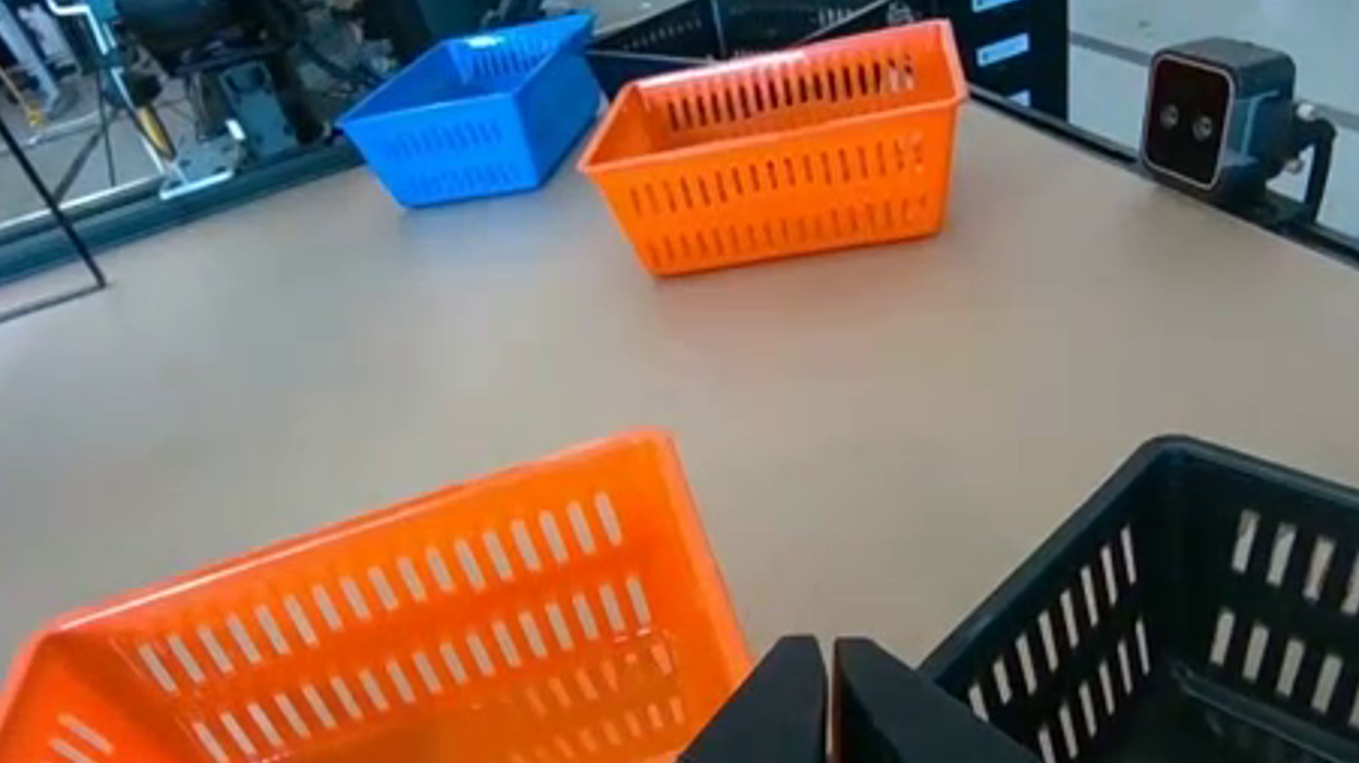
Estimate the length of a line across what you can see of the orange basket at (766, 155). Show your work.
Actual size ≈ 13.5 cm
Opposite edges: (603, 193), (954, 122)
Size in pixels = √((954 - 603)² + (193 - 122)²) = 358 px
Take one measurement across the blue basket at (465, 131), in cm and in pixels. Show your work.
Actual size ≈ 15.4 cm
Opposite edges: (353, 141), (599, 92)
Size in pixels = √((599 - 353)² + (141 - 92)²) = 251 px
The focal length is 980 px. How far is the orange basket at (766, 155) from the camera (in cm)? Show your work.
Depth = focal length · actual size / size in pixels = 980 · 13.5 / 358 = 37.0 cm
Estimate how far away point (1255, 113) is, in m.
0.345
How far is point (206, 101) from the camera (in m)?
0.619
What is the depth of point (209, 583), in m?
0.218
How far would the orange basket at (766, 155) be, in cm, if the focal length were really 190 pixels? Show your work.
Depth = focal length · actual size / size in pixels = 190 · 13.5 / 358 = 7.2 cm
